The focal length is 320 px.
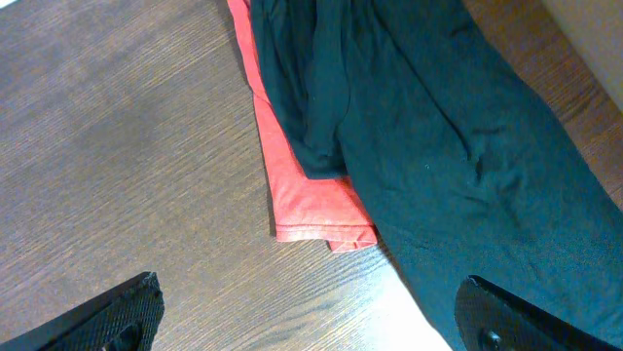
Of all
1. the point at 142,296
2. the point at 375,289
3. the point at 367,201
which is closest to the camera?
the point at 142,296

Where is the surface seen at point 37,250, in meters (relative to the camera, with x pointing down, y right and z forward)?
(0.071, -0.255, 0.294)

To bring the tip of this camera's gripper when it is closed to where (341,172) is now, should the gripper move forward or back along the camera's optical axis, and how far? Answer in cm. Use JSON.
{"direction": "forward", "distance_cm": 20.1}

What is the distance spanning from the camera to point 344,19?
0.29 m

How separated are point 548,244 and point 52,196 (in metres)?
0.47

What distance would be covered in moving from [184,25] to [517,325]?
0.36m

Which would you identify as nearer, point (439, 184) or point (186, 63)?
point (439, 184)

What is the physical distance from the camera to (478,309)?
0.08m

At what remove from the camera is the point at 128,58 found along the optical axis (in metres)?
0.32

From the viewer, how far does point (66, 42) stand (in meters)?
0.31

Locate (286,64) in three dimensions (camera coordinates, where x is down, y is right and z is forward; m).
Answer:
(-0.104, -0.021, 0.300)

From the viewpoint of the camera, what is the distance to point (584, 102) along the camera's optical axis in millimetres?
336

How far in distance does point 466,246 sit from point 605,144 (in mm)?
198

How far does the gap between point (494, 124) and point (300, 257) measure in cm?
22.1

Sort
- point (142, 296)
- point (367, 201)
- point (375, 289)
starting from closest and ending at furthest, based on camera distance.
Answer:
point (142, 296) → point (367, 201) → point (375, 289)

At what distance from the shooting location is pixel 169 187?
305mm

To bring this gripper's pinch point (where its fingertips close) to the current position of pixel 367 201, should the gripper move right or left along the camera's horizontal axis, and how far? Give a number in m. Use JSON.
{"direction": "right", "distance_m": 0.053}

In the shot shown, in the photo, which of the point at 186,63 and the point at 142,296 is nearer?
the point at 142,296

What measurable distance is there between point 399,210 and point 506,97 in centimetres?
14.7

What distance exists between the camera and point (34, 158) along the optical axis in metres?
0.30

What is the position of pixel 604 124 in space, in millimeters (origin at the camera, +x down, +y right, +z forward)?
(-53, 316, 335)

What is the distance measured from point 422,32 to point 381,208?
16.9 cm

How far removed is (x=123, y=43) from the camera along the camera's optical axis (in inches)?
12.47

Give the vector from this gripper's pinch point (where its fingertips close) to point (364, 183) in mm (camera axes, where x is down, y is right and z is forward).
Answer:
(-26, 50, 188)

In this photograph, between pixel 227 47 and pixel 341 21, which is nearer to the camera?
pixel 341 21

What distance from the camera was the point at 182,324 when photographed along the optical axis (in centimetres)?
29.4

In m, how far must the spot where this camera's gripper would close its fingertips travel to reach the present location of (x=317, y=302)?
0.23
